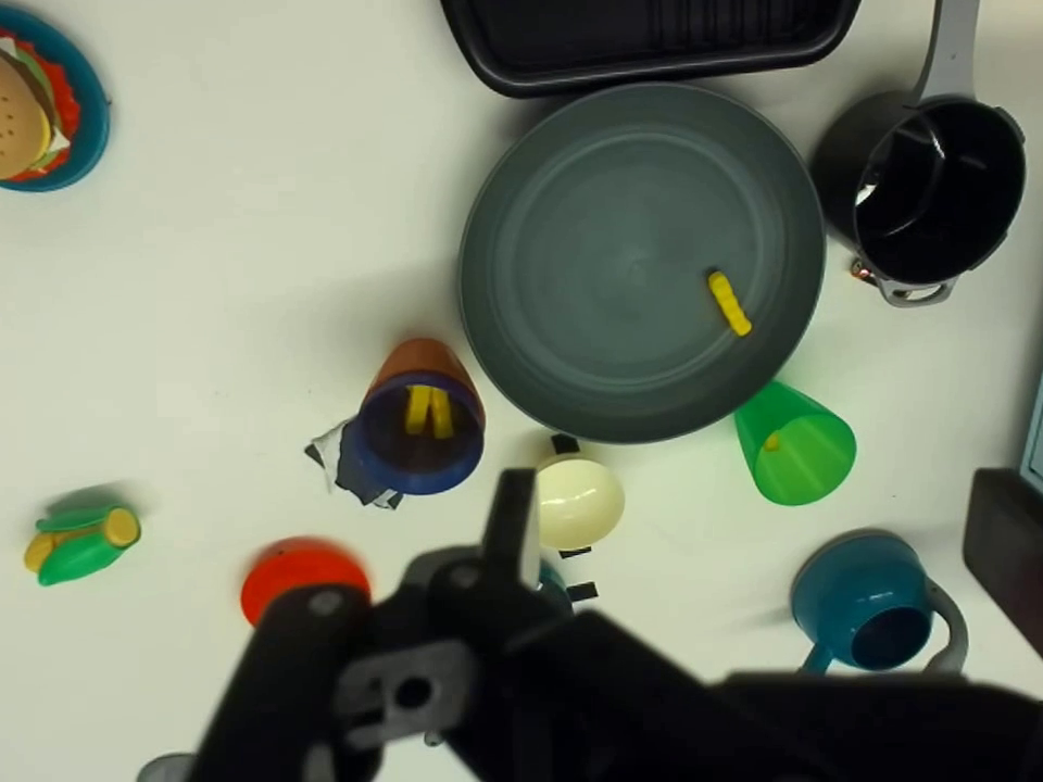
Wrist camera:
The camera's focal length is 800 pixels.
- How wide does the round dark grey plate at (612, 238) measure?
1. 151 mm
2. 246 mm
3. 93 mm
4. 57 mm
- 2.
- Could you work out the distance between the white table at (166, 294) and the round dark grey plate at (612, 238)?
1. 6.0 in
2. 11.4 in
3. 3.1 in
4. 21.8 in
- 2.
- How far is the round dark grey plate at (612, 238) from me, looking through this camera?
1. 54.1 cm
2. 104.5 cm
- 1.
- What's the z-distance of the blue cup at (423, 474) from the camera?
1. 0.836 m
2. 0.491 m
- 2.
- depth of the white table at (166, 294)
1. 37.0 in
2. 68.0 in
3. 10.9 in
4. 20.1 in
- 4.
